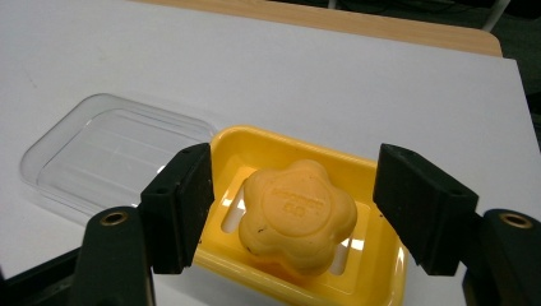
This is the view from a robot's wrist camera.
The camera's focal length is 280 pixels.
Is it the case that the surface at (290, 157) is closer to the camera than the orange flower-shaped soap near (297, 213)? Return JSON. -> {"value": false}
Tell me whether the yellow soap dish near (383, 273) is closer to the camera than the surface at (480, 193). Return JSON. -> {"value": true}
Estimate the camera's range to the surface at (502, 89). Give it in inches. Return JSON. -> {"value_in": 10}
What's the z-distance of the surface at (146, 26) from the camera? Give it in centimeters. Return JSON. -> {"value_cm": 34}
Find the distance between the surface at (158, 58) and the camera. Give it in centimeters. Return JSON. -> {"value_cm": 30}
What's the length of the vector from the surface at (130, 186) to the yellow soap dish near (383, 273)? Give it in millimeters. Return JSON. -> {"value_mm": 179}
